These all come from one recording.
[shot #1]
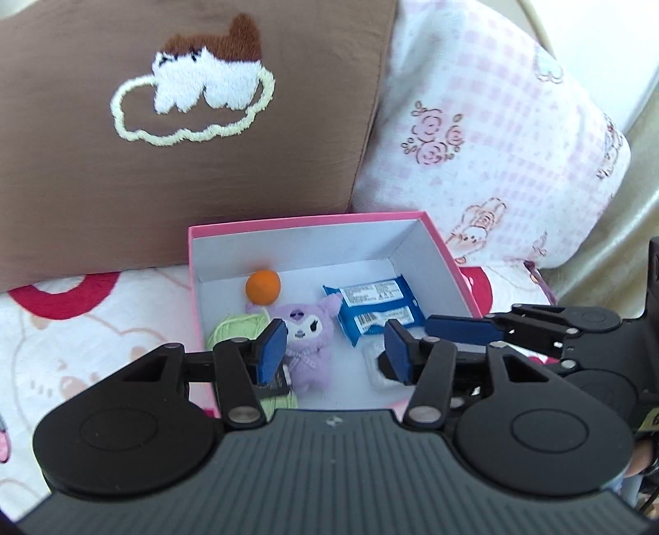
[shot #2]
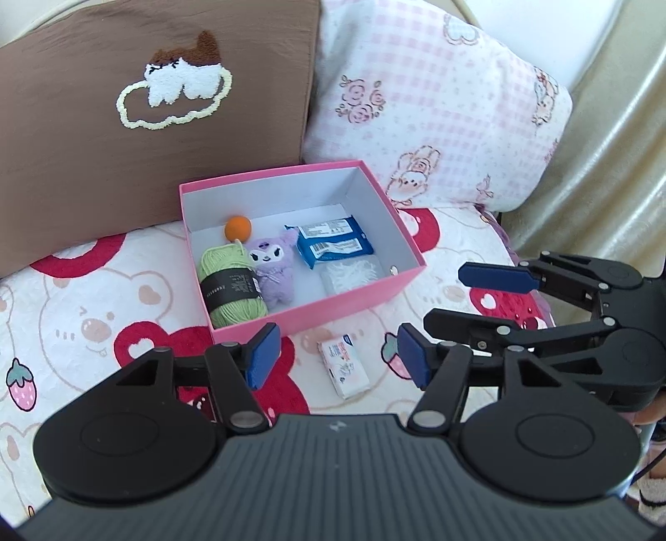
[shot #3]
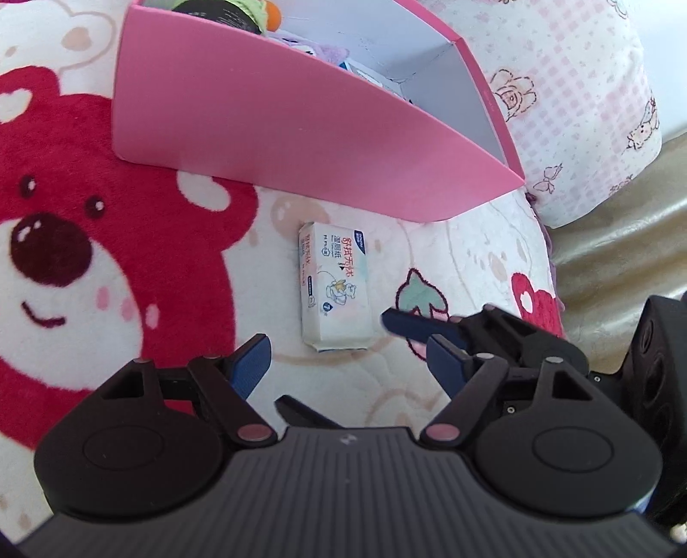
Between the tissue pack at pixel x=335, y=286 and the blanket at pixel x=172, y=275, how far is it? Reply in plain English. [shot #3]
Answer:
9.9 centimetres
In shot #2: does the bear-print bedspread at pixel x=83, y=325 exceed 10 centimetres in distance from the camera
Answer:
Yep.
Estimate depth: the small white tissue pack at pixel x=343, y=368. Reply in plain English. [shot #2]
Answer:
About 39.5 centimetres from the camera.
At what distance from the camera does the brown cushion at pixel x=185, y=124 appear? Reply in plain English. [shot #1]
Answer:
About 23.4 centimetres.
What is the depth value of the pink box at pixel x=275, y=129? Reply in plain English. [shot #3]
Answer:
Close to 15.3 centimetres.
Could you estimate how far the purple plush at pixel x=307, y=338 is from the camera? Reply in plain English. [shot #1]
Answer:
31.7 centimetres or so.
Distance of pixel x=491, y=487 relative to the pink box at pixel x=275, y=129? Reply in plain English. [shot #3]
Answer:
Looks like 16.8 centimetres.
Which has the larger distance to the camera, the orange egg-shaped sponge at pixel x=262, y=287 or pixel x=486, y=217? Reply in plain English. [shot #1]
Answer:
Pixel x=486, y=217, by depth.
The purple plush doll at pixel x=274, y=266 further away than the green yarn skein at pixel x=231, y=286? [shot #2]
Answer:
Yep.
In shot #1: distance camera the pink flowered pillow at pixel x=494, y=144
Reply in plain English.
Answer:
Estimated at 34.3 centimetres.
